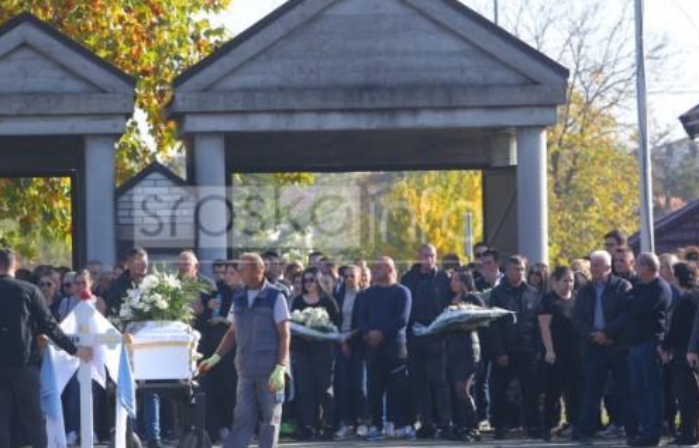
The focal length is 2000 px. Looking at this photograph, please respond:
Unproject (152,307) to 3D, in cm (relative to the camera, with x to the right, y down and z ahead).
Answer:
(-168, 71, 1699)

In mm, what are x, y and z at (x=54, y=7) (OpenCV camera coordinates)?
(-4759, -3488, 32089)

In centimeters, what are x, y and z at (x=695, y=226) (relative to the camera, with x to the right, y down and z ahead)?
(637, 4, 3691)

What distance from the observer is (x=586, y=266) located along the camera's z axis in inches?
873

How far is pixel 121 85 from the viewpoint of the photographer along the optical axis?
24.6 m

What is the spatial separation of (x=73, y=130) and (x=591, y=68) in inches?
1856

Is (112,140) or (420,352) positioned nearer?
(420,352)

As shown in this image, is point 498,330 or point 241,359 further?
point 498,330

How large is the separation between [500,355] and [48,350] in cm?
571

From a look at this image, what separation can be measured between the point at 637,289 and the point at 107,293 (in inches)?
207

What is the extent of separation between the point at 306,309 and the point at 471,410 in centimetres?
203

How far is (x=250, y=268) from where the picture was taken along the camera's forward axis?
16.9m

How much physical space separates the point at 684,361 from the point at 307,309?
4.07 meters

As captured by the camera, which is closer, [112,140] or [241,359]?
[241,359]

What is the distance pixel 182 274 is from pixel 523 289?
3.87 m

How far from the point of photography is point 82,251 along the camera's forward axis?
25145mm

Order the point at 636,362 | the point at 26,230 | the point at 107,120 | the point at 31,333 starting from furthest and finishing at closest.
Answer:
the point at 26,230 → the point at 107,120 → the point at 636,362 → the point at 31,333

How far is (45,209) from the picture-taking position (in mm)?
35309

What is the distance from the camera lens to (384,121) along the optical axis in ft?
84.3

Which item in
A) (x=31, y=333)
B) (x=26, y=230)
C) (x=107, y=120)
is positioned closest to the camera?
(x=31, y=333)

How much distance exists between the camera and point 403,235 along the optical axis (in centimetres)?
6880

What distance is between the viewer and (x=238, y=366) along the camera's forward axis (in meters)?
17.1

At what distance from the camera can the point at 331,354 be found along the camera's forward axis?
69.9ft
